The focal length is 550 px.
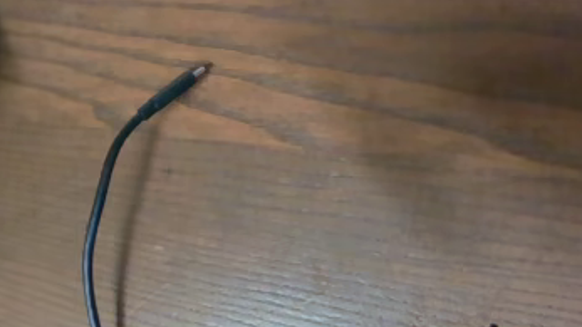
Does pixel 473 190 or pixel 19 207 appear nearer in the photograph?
pixel 473 190

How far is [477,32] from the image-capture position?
0.227m

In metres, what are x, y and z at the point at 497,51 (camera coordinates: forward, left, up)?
(0.224, -0.075, 0.041)

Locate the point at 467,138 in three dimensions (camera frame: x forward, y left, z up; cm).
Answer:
(22.1, -6.4, 0.9)

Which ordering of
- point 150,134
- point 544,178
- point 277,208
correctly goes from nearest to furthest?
point 544,178, point 277,208, point 150,134

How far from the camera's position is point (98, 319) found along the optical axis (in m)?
0.241

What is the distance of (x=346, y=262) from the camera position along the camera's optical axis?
224 millimetres

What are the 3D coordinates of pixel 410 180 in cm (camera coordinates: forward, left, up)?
(22.3, -4.5, -0.7)

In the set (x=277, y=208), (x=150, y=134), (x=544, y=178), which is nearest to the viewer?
(x=544, y=178)

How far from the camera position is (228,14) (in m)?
0.254

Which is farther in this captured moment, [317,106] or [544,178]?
[317,106]

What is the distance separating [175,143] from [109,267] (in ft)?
0.222

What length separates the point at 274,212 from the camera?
0.234 metres

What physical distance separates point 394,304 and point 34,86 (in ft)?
0.687

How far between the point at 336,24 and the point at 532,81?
0.253ft

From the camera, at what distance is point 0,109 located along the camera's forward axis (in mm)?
280

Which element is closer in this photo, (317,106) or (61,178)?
(317,106)

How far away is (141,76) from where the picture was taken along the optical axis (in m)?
0.261

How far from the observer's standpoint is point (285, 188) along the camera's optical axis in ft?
0.770

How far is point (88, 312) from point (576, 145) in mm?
214

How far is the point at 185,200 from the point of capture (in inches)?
9.65

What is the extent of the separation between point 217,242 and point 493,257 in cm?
10.8

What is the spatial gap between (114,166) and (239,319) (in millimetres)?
95
